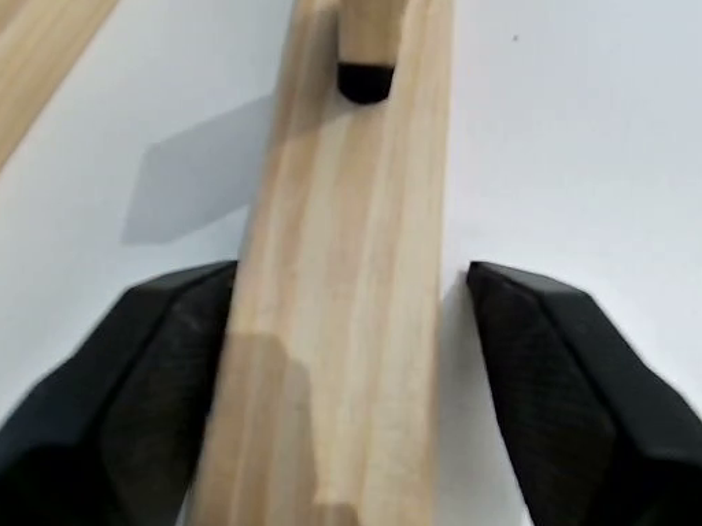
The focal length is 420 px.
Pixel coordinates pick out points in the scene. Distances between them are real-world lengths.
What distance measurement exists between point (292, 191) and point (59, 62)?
0.304 feet

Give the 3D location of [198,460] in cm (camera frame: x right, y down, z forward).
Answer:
(-2.8, 3.6, 7.6)

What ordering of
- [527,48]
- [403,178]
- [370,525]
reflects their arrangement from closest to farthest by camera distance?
[370,525]
[403,178]
[527,48]

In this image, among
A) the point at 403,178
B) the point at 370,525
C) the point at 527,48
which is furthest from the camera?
the point at 527,48

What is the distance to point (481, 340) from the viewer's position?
0.093 m

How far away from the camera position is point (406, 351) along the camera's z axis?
78mm

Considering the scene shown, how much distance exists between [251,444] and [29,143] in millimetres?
109

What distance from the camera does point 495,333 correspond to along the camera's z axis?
0.281 ft

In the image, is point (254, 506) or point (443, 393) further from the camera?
point (443, 393)

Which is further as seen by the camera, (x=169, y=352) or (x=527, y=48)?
(x=527, y=48)

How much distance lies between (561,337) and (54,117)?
0.140 meters

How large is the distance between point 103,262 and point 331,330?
0.062 metres

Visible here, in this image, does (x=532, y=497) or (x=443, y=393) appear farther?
(x=443, y=393)

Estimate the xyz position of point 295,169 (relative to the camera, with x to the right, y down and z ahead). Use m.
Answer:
(-0.012, -0.020, 0.090)

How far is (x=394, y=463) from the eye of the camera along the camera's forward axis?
0.070 m

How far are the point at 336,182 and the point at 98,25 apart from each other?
0.104 m

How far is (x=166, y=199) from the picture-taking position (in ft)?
0.344

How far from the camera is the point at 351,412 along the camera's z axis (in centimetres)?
7.2

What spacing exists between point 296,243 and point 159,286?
0.027m

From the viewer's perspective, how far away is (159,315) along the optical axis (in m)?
0.067

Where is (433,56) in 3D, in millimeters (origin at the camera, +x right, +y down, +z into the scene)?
(20, -50, 102)

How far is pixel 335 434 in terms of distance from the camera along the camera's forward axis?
0.071 meters

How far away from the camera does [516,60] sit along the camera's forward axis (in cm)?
11.4
